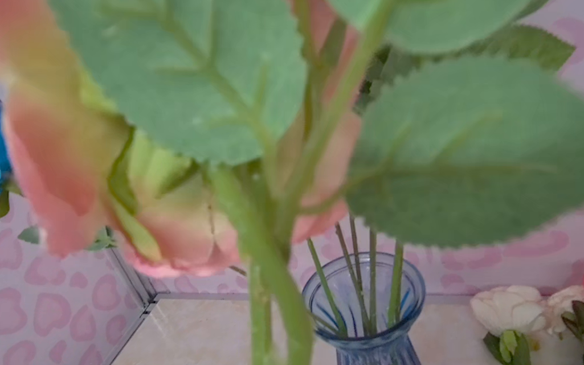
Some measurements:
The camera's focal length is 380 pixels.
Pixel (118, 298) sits 77.6 cm from the camera.
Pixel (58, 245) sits 7.5 cm from the camera.
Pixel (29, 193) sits 7.1 cm from the camera.
